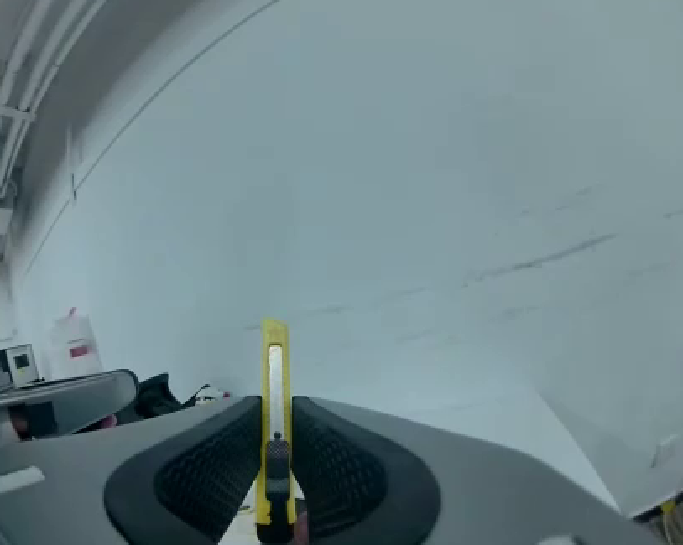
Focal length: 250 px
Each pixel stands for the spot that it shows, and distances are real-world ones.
**Question:** Distance of the point at [364, 264] relative to the point at [86, 155]? Reply in plain English.
**Answer:** A straight line from the point at [86, 155] to the point at [364, 264] would be 1761 millimeters long.

**Question:** Does the point at [361, 116] appear deeper in the image than the point at [121, 111]?
**Answer:** No

**Question:** What's the z-distance of the point at [364, 264] from the camera? Reply in plain English.
**Answer:** Measured from the camera, the point at [364, 264] is 606 millimeters away.

**Question:** The point at [361, 116] to the point at [177, 317], how far? Reply in plain English.
**Answer:** Going straight from the point at [361, 116] to the point at [177, 317] covers 884 millimeters.

**Question:** Identify the one closer to the camera: the point at [86, 155] or the point at [177, 317]. Reply in plain English.
**Answer:** Comparing the point at [86, 155] and the point at [177, 317], the smaller distance from the camera belongs to the point at [177, 317].

**Question:** Please tell me the depth of the point at [153, 329] as seen from the camera. Reply in plain English.
**Answer:** The range from the camera to the point at [153, 329] is 820 millimeters.

**Question:** How far is the point at [130, 186] located from the point at [153, 329]? Reply in plain English.
**Answer:** Measured in 3D, the distance from the point at [130, 186] to the point at [153, 329] is 662 millimeters.

